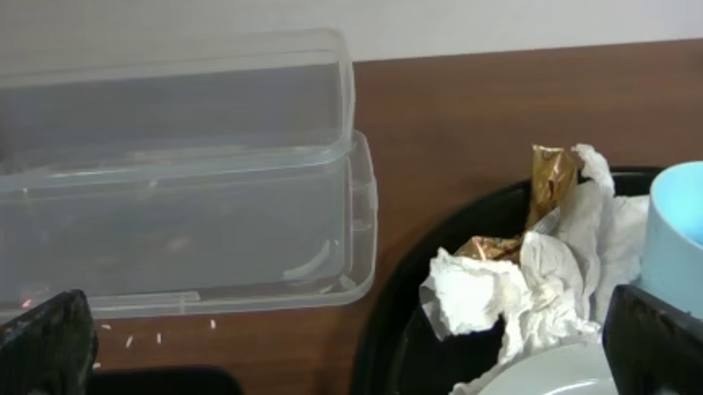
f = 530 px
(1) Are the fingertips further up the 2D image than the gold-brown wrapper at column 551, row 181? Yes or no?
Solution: No
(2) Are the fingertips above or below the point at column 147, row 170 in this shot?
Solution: Below
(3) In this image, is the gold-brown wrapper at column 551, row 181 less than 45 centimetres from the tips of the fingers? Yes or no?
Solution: Yes
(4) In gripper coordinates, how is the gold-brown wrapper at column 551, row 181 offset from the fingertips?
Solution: 11.8 centimetres to the right; 9.3 centimetres down; 19.8 centimetres forward
